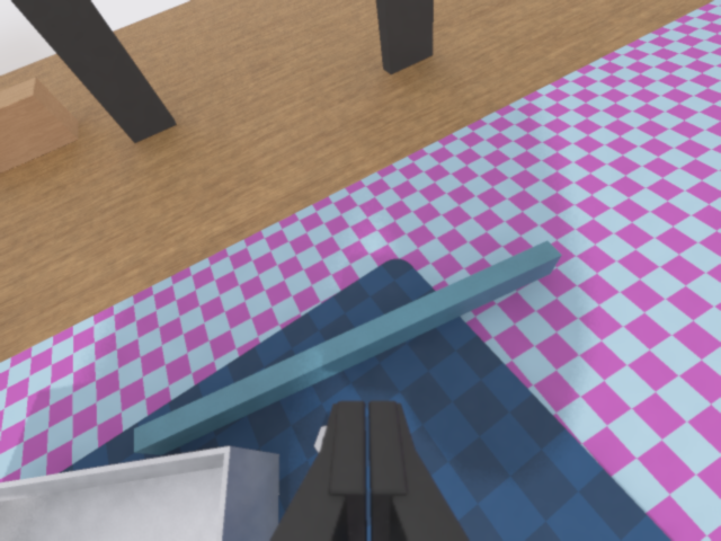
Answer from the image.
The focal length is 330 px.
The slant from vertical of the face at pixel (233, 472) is 1°.
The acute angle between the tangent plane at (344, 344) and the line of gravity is 90°.
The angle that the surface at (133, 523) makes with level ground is 0°.
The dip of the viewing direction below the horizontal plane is 56°.
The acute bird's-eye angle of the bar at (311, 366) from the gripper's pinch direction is 22°.
